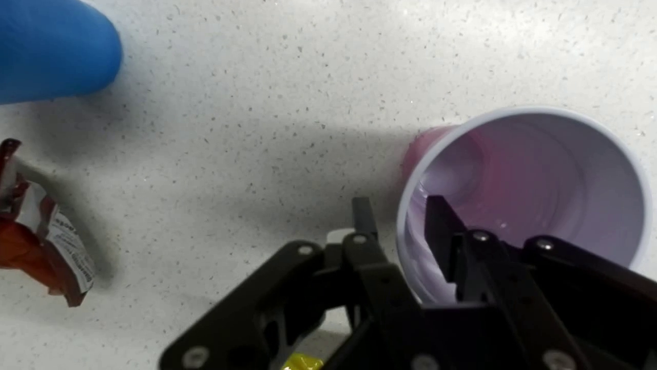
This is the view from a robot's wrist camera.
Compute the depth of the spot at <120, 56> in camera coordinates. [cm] 25.1
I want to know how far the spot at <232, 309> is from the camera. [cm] 9.4
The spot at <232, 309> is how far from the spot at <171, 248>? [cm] 20.9
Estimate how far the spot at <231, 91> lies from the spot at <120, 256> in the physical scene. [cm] 15.1
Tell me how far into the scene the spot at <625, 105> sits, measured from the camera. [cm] 24.7
